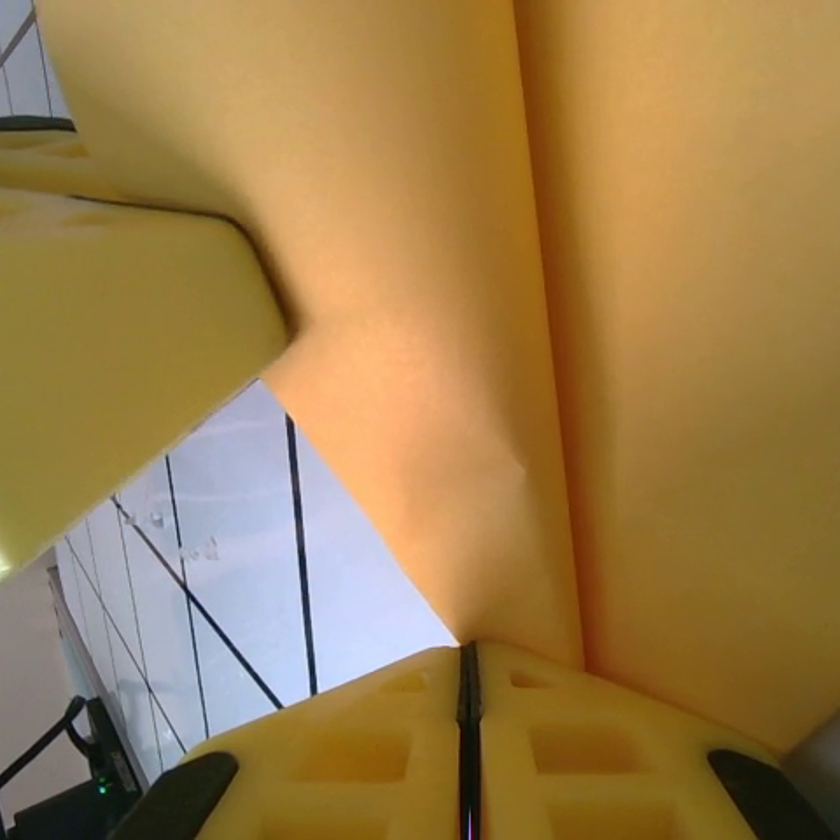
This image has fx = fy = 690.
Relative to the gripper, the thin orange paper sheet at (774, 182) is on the right.
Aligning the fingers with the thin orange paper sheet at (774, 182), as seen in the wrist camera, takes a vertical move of 6.5 centimeters up.
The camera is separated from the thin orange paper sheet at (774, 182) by 5.6 centimeters.
